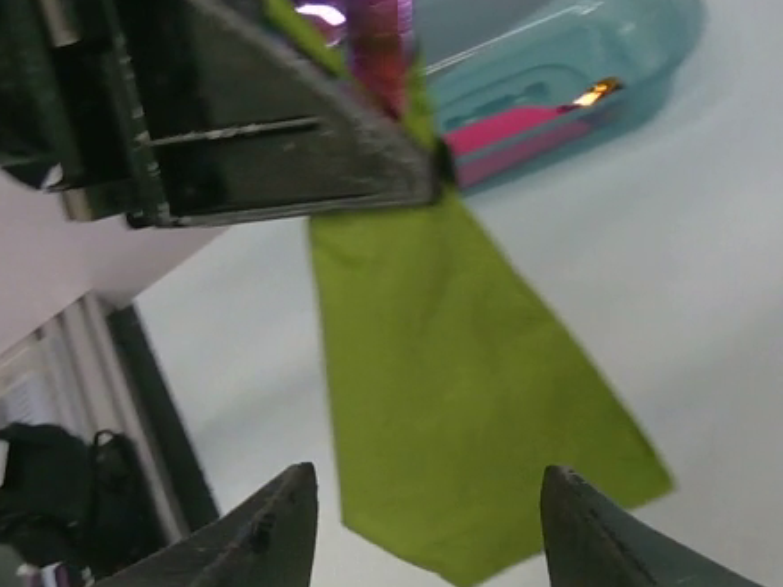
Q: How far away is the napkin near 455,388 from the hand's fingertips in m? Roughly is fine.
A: 0.07 meters
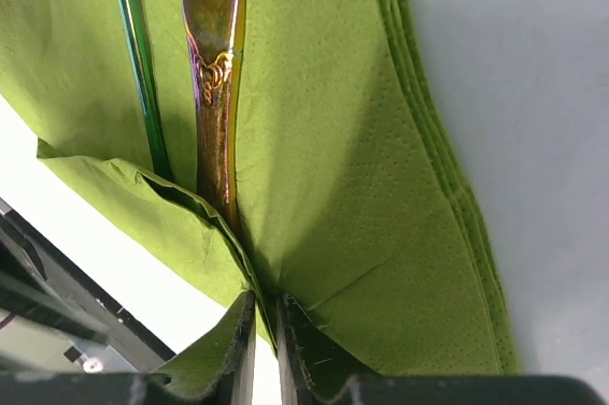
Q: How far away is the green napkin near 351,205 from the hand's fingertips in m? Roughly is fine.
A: 0.06 meters
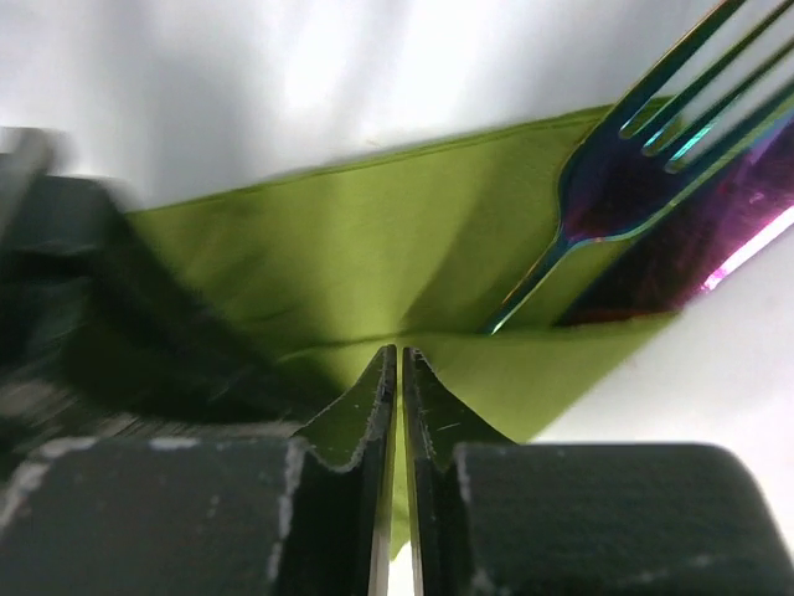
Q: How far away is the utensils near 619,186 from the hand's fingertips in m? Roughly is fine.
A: 0.08 meters
